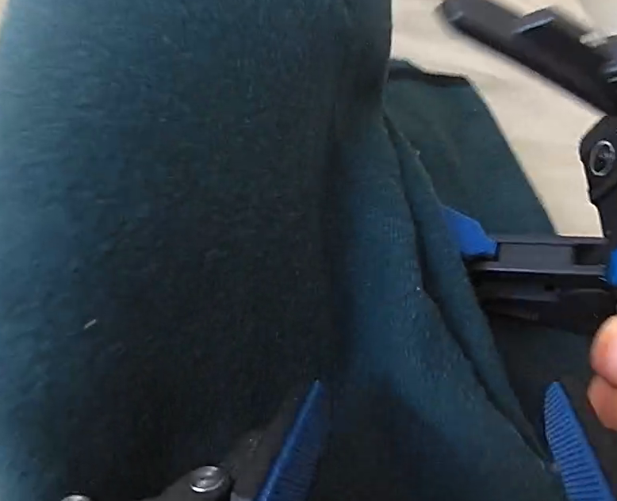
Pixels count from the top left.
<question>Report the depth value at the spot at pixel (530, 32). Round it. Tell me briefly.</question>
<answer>Depth: 4 inches.</answer>
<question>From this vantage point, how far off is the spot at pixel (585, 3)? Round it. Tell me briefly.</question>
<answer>Around 62 inches.</answer>
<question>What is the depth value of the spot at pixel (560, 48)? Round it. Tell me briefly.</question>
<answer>About 4 inches.</answer>
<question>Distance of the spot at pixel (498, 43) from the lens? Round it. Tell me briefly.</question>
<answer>About 4 inches from the camera.</answer>
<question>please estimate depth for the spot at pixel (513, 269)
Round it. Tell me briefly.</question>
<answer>Depth: 7 inches.</answer>
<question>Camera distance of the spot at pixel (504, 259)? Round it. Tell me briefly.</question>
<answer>Maybe 7 inches.</answer>
